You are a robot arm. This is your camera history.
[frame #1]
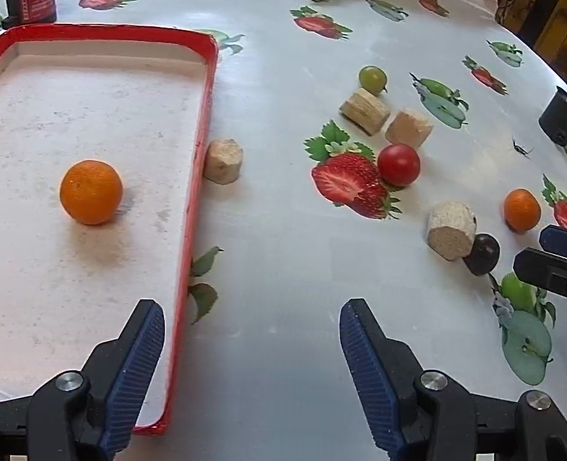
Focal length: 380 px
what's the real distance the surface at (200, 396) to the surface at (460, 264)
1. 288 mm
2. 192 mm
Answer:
2
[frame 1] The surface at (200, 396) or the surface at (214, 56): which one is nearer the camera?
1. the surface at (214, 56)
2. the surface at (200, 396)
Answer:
2
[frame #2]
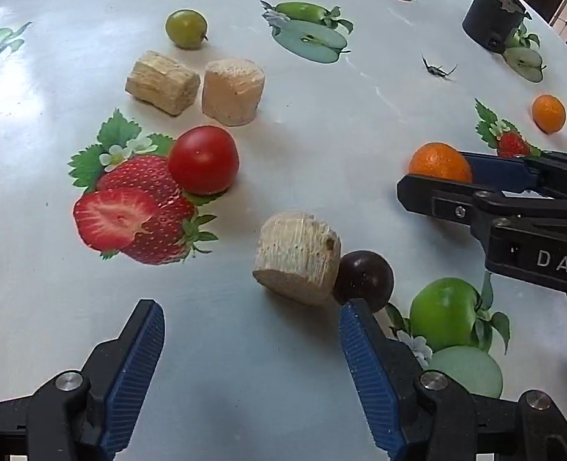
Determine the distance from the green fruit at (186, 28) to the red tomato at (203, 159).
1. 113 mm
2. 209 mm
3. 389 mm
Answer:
1
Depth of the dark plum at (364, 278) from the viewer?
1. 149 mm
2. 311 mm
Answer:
1
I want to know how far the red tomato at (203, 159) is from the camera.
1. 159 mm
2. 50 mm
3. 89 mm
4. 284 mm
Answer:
1
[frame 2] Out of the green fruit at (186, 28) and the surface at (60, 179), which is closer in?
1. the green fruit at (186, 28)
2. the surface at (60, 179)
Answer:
2
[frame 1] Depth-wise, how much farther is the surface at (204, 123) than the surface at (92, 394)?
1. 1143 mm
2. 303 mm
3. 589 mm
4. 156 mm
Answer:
4
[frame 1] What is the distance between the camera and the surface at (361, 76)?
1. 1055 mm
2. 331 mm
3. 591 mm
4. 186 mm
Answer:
2
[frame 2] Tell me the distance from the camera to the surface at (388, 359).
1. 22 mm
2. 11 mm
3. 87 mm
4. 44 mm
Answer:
3
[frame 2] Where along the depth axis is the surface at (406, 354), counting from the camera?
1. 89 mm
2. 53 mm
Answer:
1
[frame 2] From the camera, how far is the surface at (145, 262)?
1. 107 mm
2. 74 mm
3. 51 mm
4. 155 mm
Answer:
4
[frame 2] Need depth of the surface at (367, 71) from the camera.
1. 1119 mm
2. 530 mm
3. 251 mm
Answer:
3
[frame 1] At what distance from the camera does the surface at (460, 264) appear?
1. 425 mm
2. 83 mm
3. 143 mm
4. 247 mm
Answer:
4
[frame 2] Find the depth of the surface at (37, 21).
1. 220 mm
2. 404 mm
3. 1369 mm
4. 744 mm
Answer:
1
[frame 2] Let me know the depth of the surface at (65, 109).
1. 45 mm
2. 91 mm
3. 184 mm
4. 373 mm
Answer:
3
